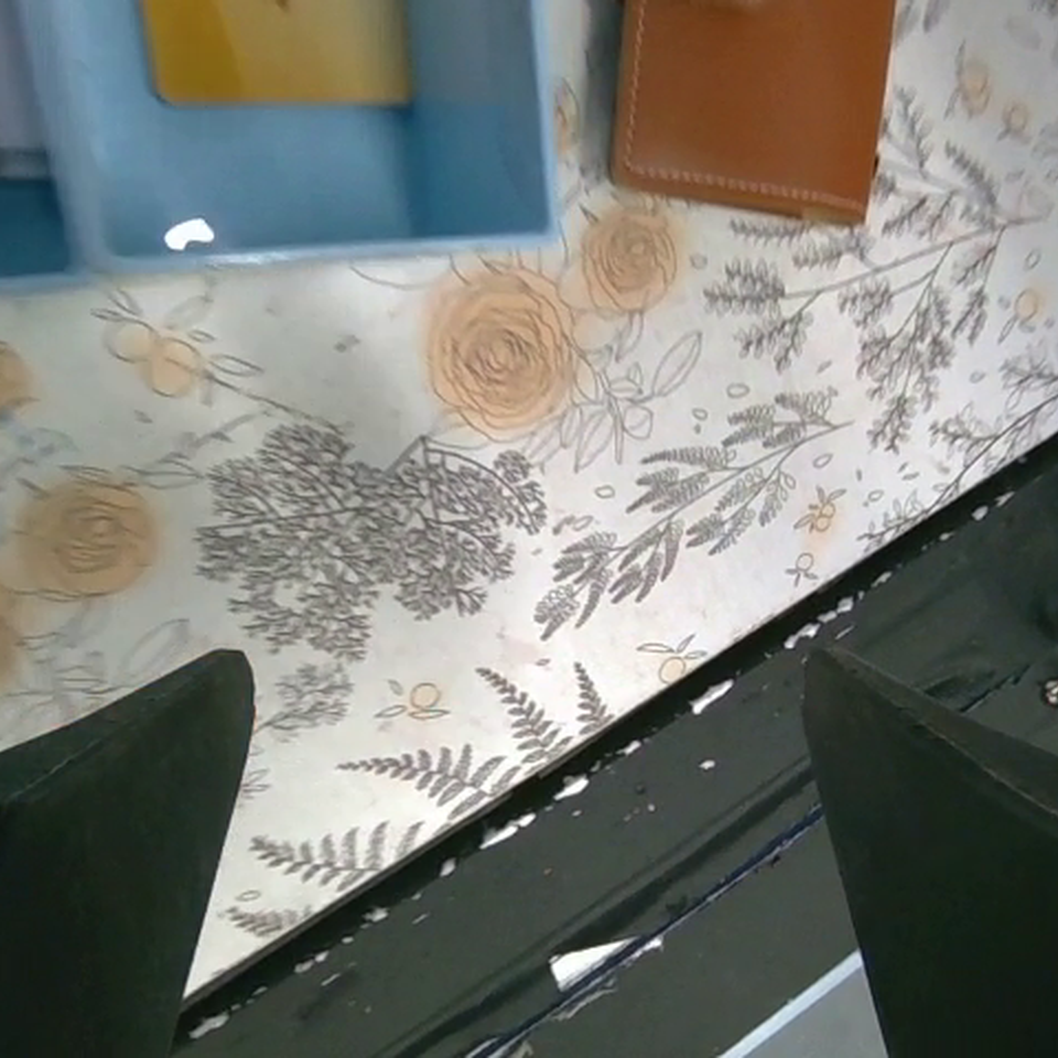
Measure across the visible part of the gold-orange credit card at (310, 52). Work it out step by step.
Real size ≈ 5.3 cm
Opposite edges: (150, 52), (408, 52)
Size in the image = 408 − 150 = 258 px
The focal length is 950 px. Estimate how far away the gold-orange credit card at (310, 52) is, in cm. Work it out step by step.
Distance from the camera = focal length × real size / size in the image = 950 × 5.3 / 258 = 19.5 cm
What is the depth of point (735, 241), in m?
0.252
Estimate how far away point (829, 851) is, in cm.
30.8
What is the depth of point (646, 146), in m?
0.219
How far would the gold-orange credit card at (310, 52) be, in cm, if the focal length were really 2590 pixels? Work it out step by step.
Distance from the camera = focal length × real size / size in the image = 2590 × 5.3 / 258 = 53.2 cm
